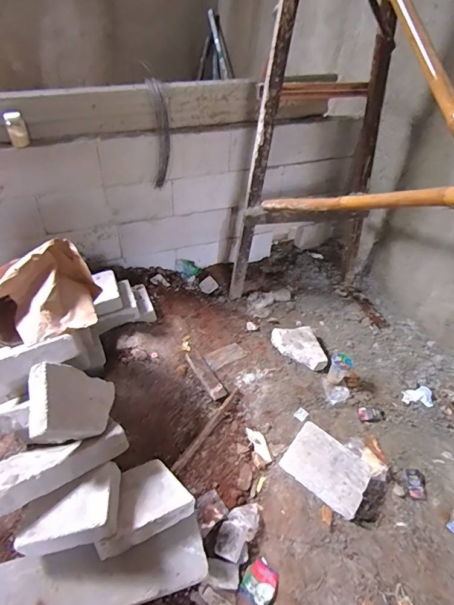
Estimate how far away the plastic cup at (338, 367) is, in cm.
172.1
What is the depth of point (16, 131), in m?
1.384
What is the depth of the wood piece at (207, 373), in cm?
165.3
